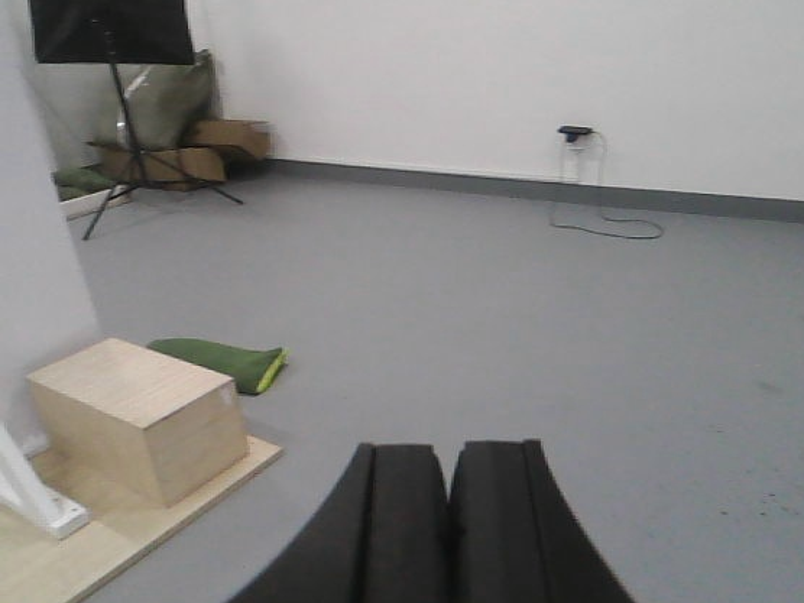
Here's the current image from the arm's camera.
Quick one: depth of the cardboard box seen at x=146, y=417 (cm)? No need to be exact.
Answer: Around 150 cm.
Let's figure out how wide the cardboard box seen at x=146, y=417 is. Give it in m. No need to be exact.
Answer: Somewhere near 0.31 m.
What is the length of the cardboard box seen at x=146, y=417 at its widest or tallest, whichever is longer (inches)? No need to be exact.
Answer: 21 in or so.
